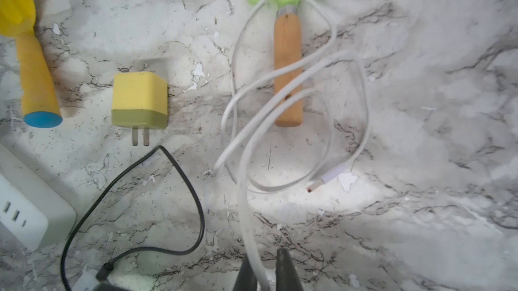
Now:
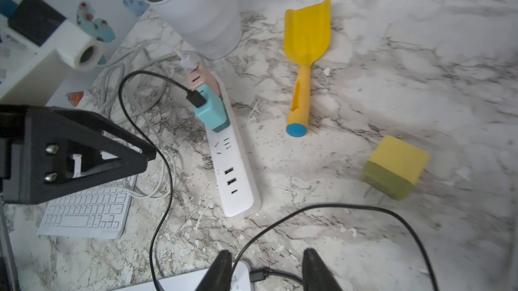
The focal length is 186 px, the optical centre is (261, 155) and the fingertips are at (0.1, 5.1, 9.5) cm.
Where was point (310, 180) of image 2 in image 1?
[101, 158]
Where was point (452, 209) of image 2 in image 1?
[203, 108]
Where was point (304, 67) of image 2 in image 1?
[18, 39]
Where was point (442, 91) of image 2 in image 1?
out of view
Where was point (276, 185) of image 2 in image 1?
[78, 184]
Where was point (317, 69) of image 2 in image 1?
[46, 32]
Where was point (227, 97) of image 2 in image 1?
out of view
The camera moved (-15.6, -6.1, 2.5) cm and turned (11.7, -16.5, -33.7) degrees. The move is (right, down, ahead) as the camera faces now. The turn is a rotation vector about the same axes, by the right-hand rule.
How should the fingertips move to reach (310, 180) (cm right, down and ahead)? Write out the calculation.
Match in image 1: (101, 158)
Lens distortion: small
Corrected for the turn = (101, 158) rotated by (-11.7, 16.5, 33.7) degrees = (187, 131)
Shift in x = 187 − 310 = -123 px
Pixels from centre = 187 − 261 = -74 px
Depth = (focal length × move right − pixels from centre × move ahead) / shift = (186 × (-15.6) − (-74) × 2.5) / (-123) = (-2901.6 − (-185)) / (-123) = -2716.6 / (-123) = 22.1 cm
Right of the camera ≈ 5.8 cm
Down from the camera ≈ 2.8 cm
From the fingertips = (right, down, depth) − fingertips = (5.8, 2.8, 22.1) − (0.1, 5.1, 9.5) = (5.7, -2.3, 12.6) cm
Is that point where the fingertips would close? no
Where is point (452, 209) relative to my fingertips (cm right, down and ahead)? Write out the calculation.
Match in image 1: (203, 108)
Lens distortion: small
Corrected for the turn = (203, 108) rotated by (-11.7, 16.5, 33.7) degrees = (279, 138)
Shift in x = 279 − 452 = -173 px
Pixels from centre = 279 − 261 = 18 px
Depth = (focal length × move right − pixels from centre × move ahead) / shift = (186 × (-15.6) − 18 × 2.5) / (-173) = (-2901.6 − 45) / (-173) = -2946.6 / (-173) = 17.0 cm
Right of the camera ≈ 17.5 cm
Down from the camera ≈ 4.6 cm
From the fingertips = (right, down, depth) − fingertips = (17.5, 4.6, 17.0) − (0.1, 5.1, 9.5) = (17.4, -0.5, 7.5) cm
Is that point where the fingertips would close? no
